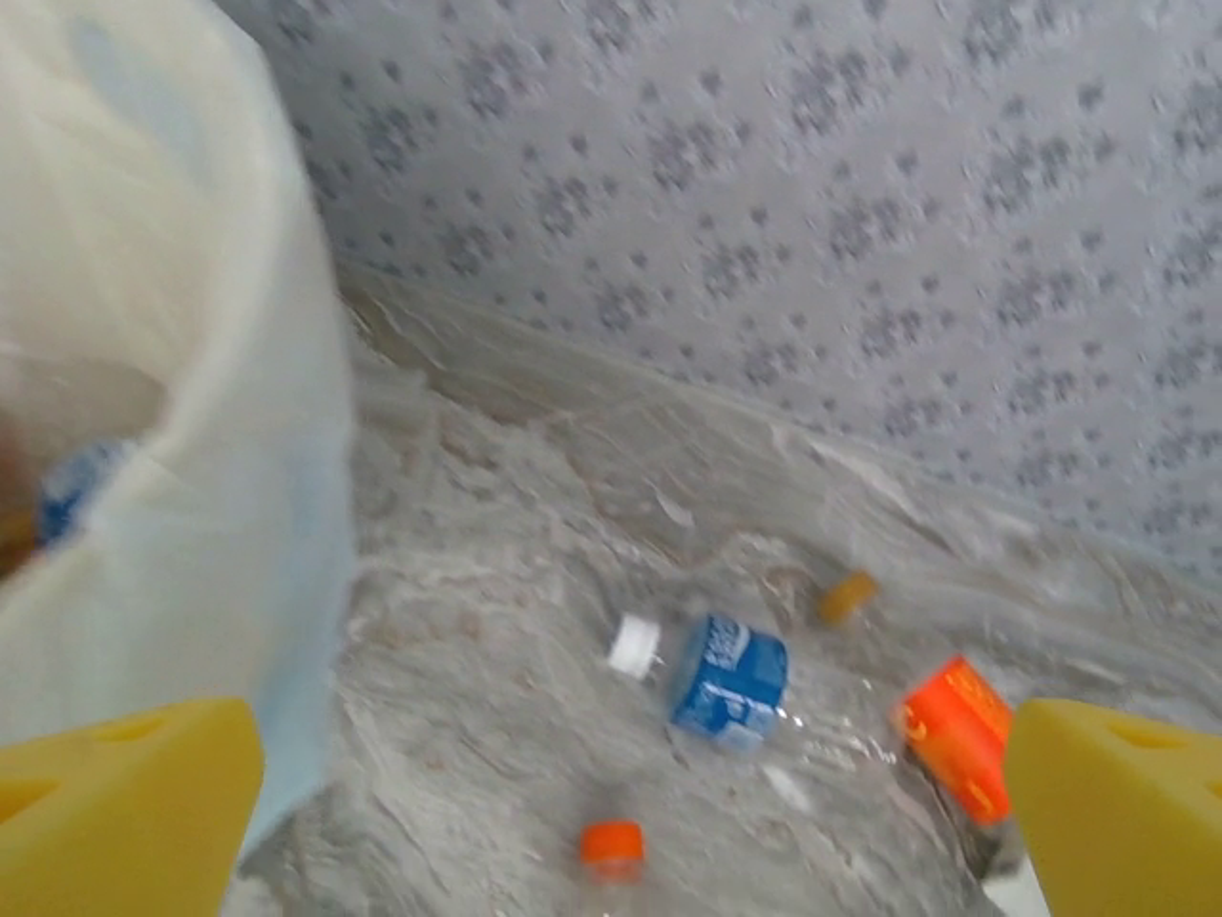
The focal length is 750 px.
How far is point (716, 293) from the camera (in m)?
0.51
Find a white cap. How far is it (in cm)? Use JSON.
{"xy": [638, 639], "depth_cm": 39.5}
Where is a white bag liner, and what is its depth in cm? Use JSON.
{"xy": [163, 253], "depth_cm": 24.8}
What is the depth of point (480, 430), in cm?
49.2
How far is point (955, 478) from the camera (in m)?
0.59
